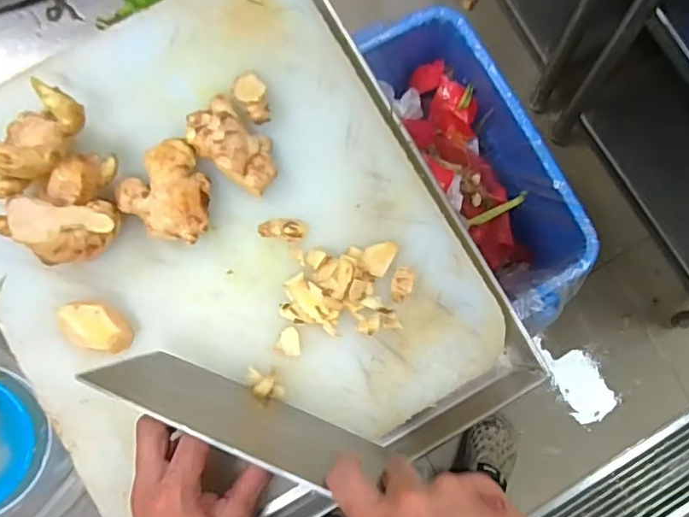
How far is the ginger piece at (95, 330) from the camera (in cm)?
44.0
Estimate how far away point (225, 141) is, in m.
0.444
